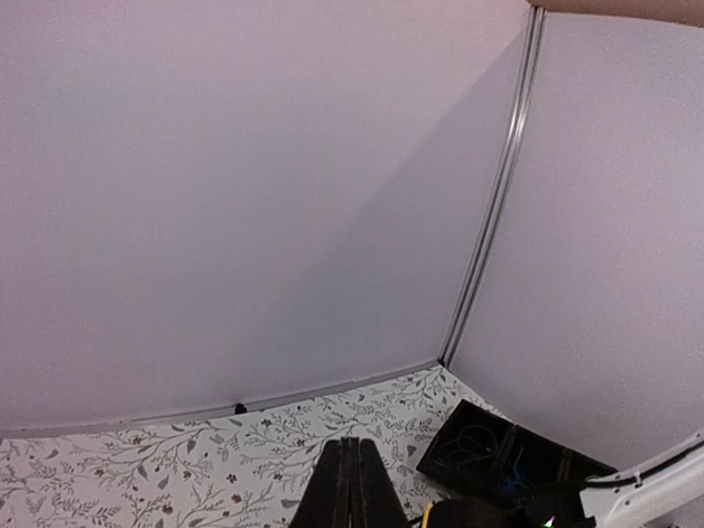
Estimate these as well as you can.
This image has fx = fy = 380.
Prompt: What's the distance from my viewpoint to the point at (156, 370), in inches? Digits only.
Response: 22.4

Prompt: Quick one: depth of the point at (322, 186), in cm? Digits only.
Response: 61.1

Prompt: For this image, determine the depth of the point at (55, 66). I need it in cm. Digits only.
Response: 32.8

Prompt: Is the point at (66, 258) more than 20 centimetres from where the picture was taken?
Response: yes

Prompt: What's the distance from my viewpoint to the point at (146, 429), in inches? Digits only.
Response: 21.6

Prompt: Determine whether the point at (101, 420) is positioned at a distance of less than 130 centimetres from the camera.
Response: yes

